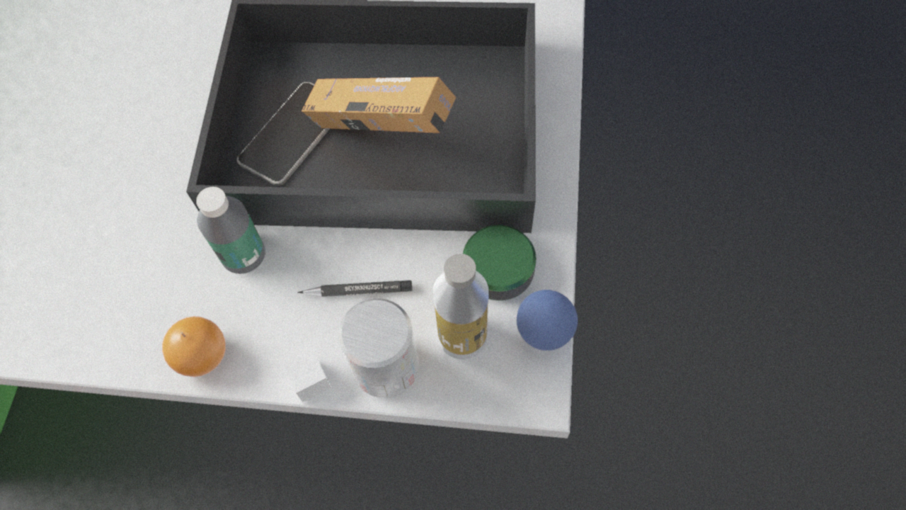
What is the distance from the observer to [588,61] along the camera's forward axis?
206.0 cm

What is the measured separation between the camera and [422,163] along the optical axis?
0.98m

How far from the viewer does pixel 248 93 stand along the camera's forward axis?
3.415 feet

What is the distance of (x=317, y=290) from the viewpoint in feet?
2.94

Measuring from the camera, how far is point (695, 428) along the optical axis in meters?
1.61

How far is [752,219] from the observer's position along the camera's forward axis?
182.9cm

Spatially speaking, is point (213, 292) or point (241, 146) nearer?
point (213, 292)

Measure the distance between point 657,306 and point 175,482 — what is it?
3.598ft

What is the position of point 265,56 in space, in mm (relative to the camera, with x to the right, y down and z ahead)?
(-259, -275, 1070)

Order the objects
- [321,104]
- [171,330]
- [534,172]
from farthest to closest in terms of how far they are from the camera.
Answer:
[321,104], [534,172], [171,330]

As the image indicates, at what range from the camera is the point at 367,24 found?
3.417ft

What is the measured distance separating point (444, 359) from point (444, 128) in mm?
314

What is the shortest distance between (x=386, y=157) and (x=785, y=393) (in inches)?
43.44

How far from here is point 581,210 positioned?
1.85 m

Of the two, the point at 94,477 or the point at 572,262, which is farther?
the point at 94,477

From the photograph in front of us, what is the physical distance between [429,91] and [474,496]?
0.97 m

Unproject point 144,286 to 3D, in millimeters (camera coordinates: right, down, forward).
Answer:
(-366, 37, 918)
